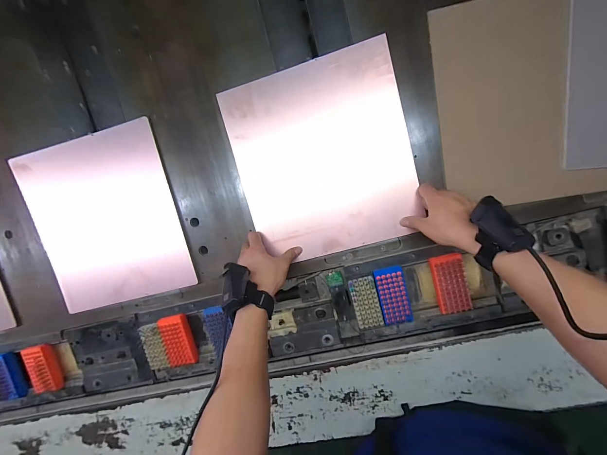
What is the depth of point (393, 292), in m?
0.535
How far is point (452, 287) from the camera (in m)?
0.509
